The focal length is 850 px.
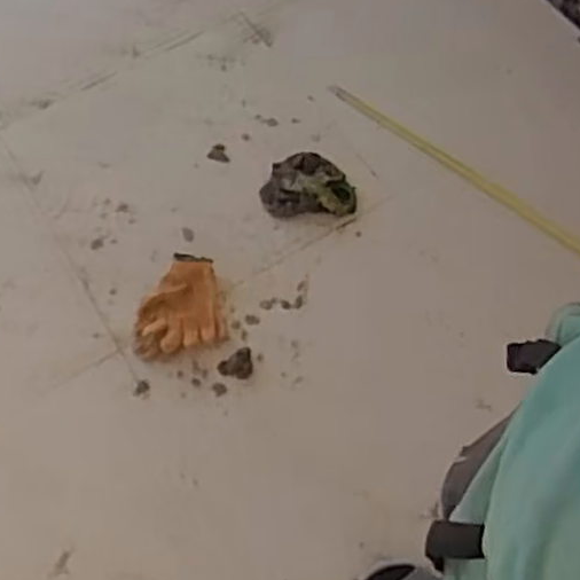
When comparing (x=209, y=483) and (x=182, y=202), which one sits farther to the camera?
(x=182, y=202)

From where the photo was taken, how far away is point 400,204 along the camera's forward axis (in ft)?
5.374

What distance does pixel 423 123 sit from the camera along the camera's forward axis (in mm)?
1768

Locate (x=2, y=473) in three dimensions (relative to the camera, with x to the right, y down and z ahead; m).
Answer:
(-0.477, 0.305, 1.446)

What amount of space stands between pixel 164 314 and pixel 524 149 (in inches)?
30.83

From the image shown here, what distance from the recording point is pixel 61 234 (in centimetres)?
167.5

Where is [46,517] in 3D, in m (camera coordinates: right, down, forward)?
(-0.397, 0.371, 1.420)

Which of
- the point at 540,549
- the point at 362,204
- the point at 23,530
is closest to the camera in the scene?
the point at 540,549

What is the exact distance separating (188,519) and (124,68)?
97.2cm

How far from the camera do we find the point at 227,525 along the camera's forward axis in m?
1.406

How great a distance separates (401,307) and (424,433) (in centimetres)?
23.1

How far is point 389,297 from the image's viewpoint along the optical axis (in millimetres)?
1547

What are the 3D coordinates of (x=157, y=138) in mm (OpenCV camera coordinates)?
(-273, -314, 1747)

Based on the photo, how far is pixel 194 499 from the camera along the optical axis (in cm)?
142.7

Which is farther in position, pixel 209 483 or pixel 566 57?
pixel 566 57

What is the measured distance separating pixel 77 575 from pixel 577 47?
4.736ft

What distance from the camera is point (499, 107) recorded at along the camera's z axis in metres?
1.755

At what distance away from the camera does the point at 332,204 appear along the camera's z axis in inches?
64.29

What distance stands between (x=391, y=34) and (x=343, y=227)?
1.766 ft

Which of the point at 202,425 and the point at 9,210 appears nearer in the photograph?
the point at 202,425

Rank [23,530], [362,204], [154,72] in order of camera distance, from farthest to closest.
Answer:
[154,72]
[362,204]
[23,530]

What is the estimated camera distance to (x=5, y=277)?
1640 millimetres

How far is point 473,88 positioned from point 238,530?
1028 millimetres
